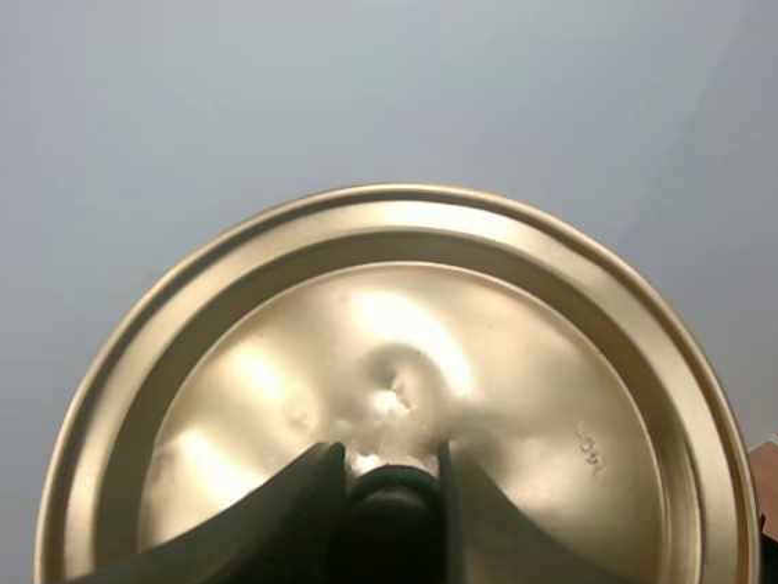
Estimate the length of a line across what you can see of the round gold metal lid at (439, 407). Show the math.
Physical size ≈ 15.9 cm
Edges: (92, 368), (739, 442)
Apparent size = √((739 - 92)² + (442 - 368)²) = 651 px
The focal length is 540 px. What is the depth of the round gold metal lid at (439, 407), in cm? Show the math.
Distance = focal length × physical size / apparent size = 540 × 15.9 / 651 = 13.2 cm
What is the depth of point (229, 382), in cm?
14.1
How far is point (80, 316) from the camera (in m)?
0.378
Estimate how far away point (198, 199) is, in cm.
38.1
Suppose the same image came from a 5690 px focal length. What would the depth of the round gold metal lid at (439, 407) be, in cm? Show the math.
Distance = focal length × physical size / apparent size = 5690 × 15.9 / 651 = 139.0 cm
